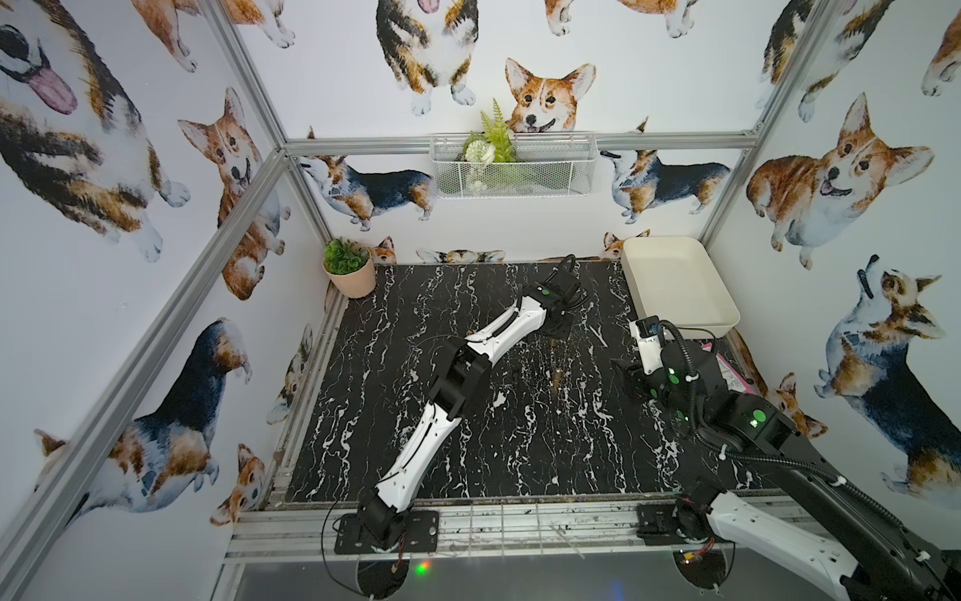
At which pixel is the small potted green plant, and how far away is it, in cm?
(350, 265), 105.2 cm
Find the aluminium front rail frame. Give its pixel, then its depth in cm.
(552, 529), 76.2 cm
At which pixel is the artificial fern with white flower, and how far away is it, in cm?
(493, 143), 83.4 cm
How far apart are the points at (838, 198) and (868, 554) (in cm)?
65.3
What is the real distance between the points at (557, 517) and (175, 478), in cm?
69.1
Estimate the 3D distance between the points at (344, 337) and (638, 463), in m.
0.83
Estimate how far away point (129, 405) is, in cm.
51.4
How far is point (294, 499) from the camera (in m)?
0.80
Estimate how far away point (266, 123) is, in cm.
87.1
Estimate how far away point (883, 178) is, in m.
0.67
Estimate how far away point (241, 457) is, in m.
0.78
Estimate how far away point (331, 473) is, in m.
0.83
